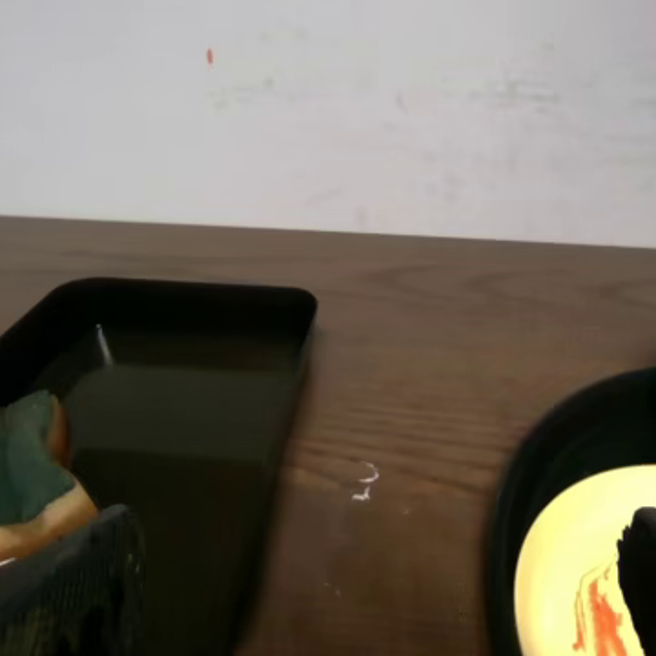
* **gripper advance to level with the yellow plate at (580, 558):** 12.9 centimetres
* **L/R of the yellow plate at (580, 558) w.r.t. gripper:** right
